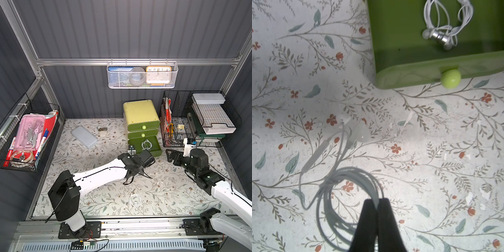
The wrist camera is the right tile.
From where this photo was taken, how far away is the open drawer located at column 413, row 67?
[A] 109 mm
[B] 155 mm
B
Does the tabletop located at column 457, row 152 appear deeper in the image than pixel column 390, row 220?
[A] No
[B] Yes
B
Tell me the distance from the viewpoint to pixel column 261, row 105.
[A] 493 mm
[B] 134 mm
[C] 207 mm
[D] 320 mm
C
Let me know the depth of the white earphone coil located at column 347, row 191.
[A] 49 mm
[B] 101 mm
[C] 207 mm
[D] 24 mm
C
